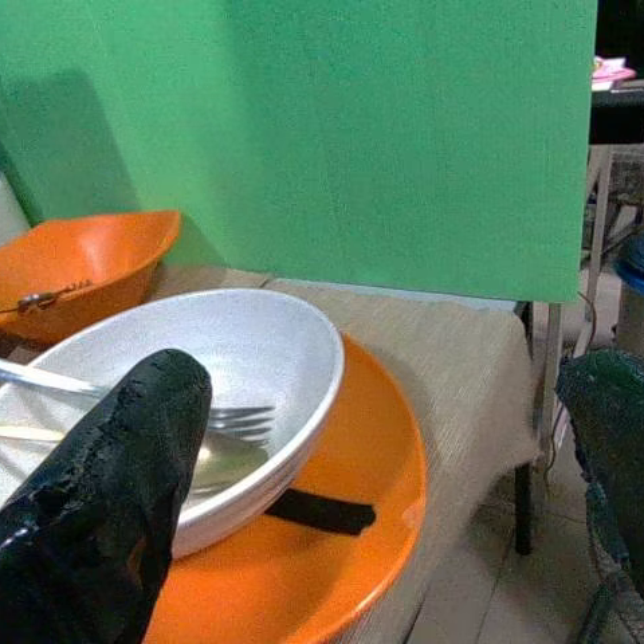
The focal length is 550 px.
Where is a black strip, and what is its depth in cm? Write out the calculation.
Location: (317, 510)
Edge pixels: (317, 531), (324, 497)
Apparent size = √((324 − 317)² + (531 − 497)²) = 35 px
Actual size ≈ 1.5 cm
Depth = focal length × actual size / apparent size = 550 × 1.5 / 35 = 23.6 cm
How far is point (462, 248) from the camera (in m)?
0.37
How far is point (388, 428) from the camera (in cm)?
27.7
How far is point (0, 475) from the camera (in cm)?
22.5
